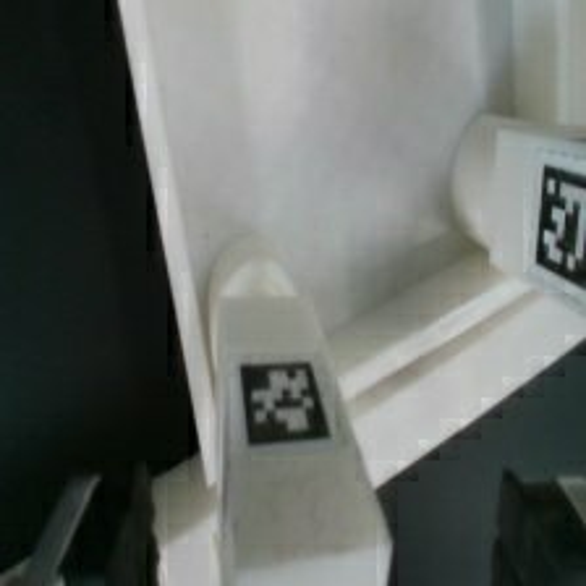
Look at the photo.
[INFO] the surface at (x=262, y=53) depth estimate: 15.9 cm
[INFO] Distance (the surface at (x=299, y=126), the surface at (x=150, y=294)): 7.0 cm
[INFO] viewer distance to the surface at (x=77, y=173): 14.8 cm
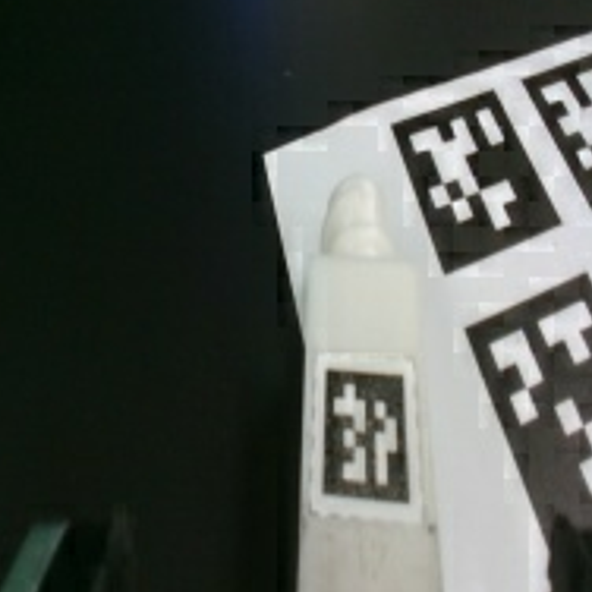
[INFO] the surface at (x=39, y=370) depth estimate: 16.5 cm
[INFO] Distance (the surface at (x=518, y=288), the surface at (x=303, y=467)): 9.9 cm
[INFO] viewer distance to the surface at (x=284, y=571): 13.7 cm
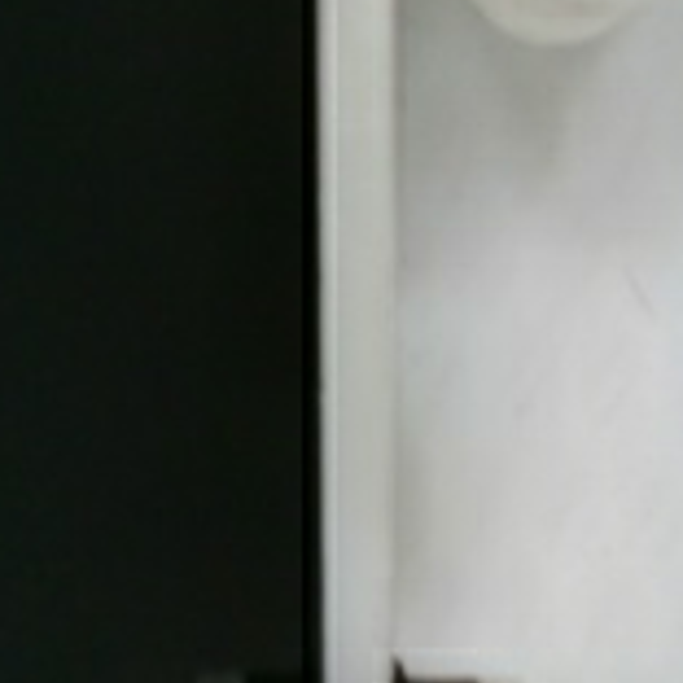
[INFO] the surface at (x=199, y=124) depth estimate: 9.8 cm
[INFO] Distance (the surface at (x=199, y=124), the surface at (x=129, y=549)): 3.8 cm
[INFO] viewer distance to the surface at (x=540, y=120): 9.4 cm
